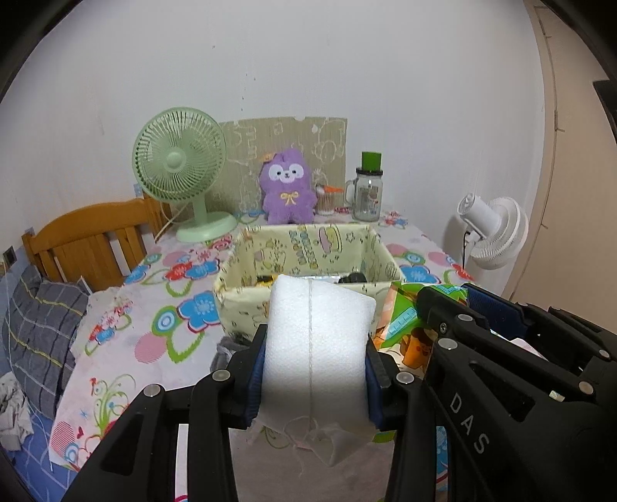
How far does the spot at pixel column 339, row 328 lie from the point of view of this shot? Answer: 0.094 metres
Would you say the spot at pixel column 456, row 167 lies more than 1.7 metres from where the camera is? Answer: No
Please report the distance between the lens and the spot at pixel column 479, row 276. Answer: 1.021 metres
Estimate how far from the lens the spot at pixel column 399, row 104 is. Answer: 0.567 metres
